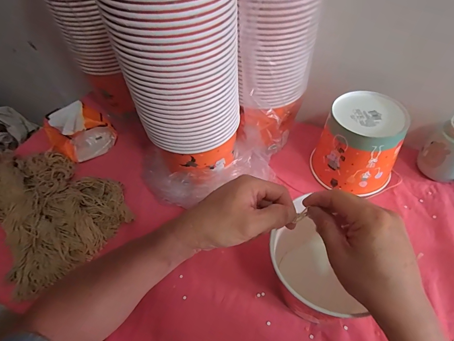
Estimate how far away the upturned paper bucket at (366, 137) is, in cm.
52.1
